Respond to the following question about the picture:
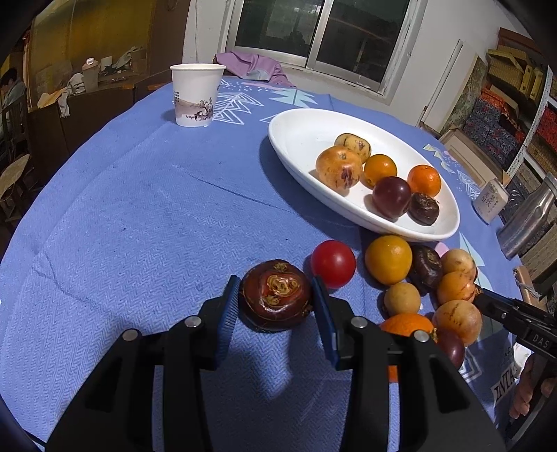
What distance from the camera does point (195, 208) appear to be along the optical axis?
0.159 m

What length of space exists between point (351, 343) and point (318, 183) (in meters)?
0.114

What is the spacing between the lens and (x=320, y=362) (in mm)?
105

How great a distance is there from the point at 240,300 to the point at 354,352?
0.216 ft

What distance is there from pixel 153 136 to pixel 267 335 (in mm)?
249

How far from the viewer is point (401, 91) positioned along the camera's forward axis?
1.044 m

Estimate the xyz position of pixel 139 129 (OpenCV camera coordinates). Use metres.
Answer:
(-0.179, -0.131, 0.219)

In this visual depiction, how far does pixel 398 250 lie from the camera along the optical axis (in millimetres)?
133

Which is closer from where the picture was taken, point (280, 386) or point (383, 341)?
point (383, 341)

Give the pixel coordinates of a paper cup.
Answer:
(197, 94)

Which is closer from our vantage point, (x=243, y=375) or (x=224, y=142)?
(x=243, y=375)

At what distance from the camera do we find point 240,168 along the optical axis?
0.204 metres

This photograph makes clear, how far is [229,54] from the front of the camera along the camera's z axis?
0.783 m

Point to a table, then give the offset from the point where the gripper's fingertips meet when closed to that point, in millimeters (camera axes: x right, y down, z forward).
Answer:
(139, 209), offset (-106, -50, 14)

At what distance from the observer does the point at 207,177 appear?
0.605ft

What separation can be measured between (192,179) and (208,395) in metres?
0.167

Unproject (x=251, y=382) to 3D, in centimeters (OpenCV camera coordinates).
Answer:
(-1.2, 8.1, 9.2)

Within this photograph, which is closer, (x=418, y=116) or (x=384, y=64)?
(x=384, y=64)

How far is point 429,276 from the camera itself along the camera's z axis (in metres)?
0.142
